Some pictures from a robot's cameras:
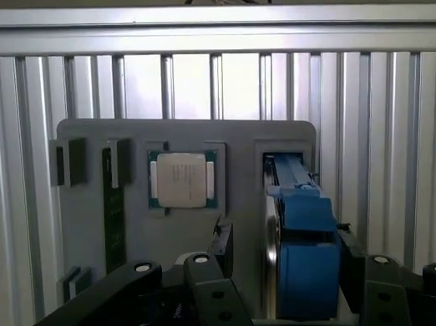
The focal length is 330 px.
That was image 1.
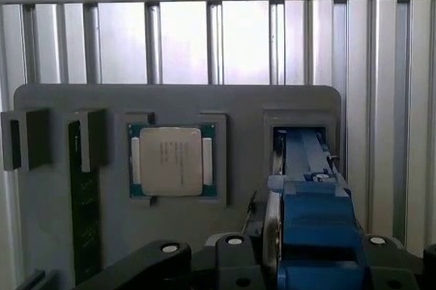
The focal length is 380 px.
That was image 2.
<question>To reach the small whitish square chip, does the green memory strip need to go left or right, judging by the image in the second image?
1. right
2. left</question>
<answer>1. right</answer>
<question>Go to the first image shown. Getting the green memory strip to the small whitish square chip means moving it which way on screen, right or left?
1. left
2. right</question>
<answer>2. right</answer>
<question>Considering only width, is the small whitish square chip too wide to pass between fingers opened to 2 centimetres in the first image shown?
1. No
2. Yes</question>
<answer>2. Yes</answer>
